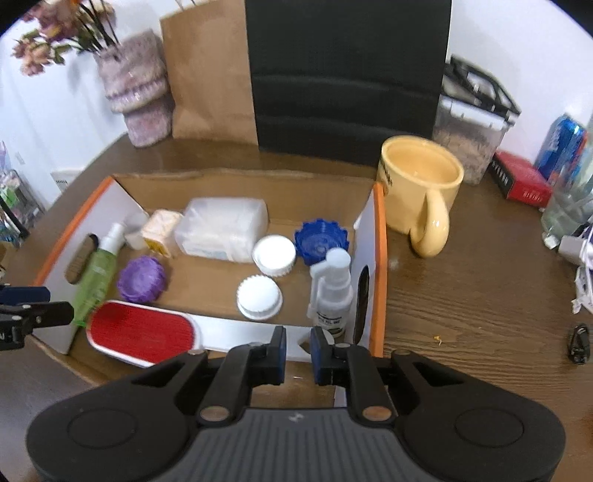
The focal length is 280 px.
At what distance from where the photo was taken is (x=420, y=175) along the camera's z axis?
0.26 meters

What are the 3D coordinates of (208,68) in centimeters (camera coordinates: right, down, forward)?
(-15.5, -34.6, 36.9)

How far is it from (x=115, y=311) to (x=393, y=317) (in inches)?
9.52

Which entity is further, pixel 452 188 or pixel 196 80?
pixel 196 80

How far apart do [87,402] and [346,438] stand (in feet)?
0.21

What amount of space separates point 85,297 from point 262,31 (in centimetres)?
39.3

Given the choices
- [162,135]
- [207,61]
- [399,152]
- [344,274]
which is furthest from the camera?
[162,135]

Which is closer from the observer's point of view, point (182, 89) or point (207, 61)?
point (207, 61)

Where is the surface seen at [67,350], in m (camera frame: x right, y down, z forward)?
(-0.243, 0.087, 0.205)

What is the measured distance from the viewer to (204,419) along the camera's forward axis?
0.05 m

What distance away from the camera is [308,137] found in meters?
0.37

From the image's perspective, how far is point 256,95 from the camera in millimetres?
354

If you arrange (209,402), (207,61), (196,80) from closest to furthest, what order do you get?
(209,402)
(207,61)
(196,80)

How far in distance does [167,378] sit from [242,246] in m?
0.17

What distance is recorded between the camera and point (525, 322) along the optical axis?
19.2 cm

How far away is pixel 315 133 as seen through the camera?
0.37 meters

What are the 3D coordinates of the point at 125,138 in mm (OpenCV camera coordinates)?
(-365, -272, 452)

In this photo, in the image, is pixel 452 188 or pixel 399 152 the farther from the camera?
pixel 399 152

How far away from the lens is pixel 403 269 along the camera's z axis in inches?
9.27

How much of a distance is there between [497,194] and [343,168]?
0.695 feet

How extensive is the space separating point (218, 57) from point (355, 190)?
352mm

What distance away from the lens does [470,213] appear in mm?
266

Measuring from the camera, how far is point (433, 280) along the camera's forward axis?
0.743 feet
